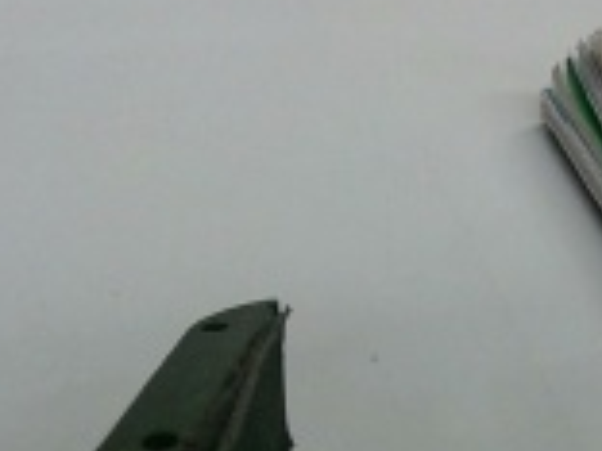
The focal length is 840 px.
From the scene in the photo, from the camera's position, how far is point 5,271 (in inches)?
6.34

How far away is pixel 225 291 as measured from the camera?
159mm

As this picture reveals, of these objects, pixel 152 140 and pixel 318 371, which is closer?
pixel 318 371

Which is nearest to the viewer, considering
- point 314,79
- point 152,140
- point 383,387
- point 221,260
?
point 383,387

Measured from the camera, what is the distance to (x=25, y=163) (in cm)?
18.4

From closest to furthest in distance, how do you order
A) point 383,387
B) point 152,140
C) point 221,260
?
point 383,387 → point 221,260 → point 152,140

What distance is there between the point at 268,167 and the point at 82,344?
58mm

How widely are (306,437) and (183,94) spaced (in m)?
0.10

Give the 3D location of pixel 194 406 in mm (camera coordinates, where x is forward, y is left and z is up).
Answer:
(75, 9, -16)

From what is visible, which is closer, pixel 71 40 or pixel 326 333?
pixel 326 333

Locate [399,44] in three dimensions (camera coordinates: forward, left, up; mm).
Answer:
(226, -27, 48)

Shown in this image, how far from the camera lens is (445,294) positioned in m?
0.16

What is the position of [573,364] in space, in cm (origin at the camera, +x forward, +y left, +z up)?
(14.8, -5.0, -2.6)

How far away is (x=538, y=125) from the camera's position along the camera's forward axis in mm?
203

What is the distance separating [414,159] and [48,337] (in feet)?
0.28

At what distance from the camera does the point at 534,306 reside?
0.16m

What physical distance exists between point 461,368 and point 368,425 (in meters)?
0.02

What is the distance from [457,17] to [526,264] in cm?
9.8

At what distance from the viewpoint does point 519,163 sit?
191 millimetres

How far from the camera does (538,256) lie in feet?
0.55

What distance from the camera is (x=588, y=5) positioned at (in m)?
0.25

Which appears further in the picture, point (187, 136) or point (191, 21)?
point (191, 21)
